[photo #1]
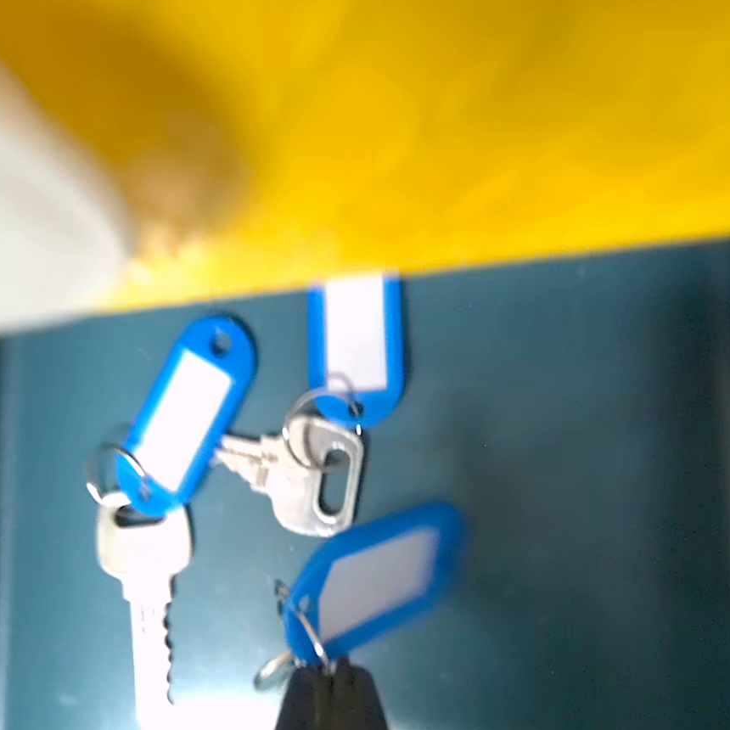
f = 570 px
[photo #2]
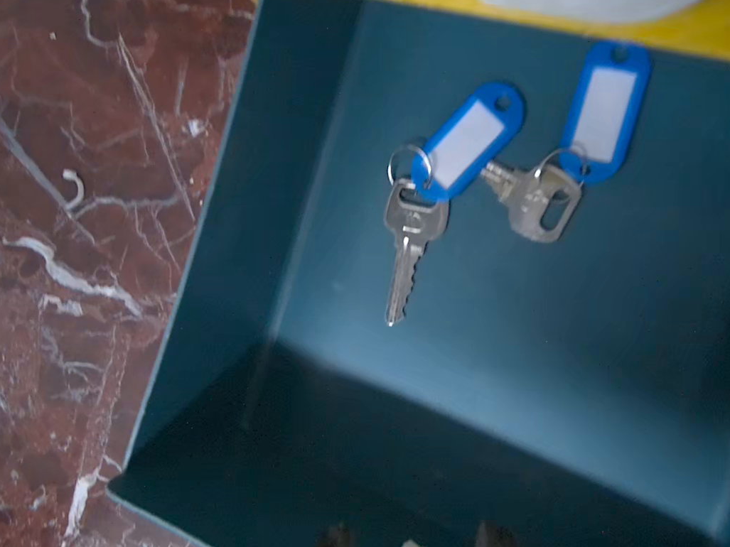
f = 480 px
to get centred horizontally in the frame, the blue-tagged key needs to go left.
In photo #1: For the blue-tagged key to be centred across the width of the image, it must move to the right.
